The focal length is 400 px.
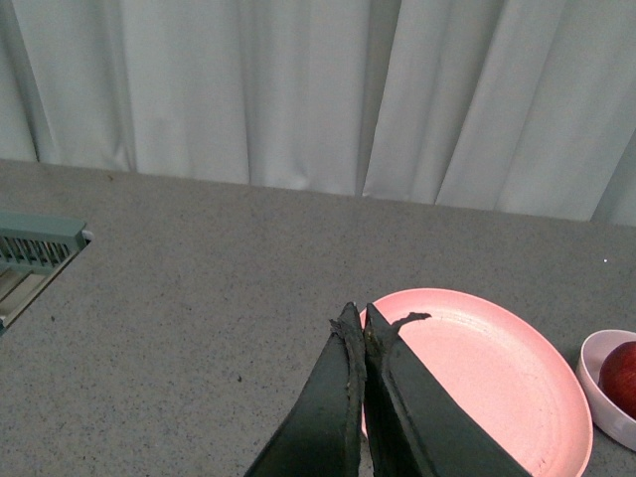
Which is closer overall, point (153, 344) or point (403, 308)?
point (153, 344)

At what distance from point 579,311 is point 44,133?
894 millimetres

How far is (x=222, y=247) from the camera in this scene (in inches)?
21.76

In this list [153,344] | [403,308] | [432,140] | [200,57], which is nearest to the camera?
[153,344]

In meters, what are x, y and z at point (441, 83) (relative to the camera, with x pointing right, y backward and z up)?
(0.180, -0.573, 0.233)

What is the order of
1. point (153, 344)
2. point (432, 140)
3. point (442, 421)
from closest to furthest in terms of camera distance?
point (442, 421)
point (153, 344)
point (432, 140)

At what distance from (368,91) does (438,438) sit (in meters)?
0.602

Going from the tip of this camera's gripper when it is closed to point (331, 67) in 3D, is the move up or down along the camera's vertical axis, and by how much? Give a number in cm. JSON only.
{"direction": "up", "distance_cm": 27.5}

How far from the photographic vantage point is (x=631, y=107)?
22.00 inches

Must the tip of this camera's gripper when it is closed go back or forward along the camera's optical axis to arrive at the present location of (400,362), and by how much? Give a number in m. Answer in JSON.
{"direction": "back", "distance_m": 0.025}

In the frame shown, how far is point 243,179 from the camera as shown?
0.700 meters

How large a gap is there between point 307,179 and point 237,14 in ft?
0.877

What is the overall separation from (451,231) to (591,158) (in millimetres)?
242

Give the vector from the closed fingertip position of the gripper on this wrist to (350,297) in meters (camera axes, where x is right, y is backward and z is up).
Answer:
(0.030, -0.384, -0.046)

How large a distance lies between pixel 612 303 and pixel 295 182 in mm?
495

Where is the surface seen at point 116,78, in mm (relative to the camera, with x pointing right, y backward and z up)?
(-322, -630, 267)

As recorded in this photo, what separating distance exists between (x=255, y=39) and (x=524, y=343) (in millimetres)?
525

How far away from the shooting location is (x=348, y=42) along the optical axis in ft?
1.796

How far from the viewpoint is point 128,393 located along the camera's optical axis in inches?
14.45

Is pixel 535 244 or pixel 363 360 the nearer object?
pixel 363 360

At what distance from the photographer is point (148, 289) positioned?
18.84 inches

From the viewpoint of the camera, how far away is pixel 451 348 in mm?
425

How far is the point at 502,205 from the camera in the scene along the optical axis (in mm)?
677

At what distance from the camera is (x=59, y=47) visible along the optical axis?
0.596 meters

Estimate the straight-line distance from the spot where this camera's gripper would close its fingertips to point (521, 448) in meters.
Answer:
0.331

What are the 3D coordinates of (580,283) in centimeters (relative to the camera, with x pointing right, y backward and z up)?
(36.1, -53.9, -5.4)

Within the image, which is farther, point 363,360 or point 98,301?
point 98,301
